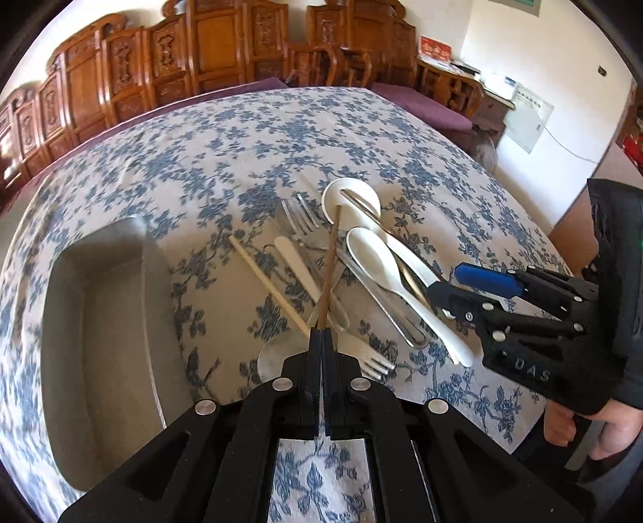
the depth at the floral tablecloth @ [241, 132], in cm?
Approximately 35.2 cm.
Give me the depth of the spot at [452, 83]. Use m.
The spot at [452, 83] sits about 0.905 m away.
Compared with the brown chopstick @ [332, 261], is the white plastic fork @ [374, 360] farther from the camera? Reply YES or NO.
NO
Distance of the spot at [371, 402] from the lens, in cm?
The depth is 7.2 cm.
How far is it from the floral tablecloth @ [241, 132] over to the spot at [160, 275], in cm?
They're about 30.0 cm apart.
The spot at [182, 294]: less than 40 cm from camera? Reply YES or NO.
YES
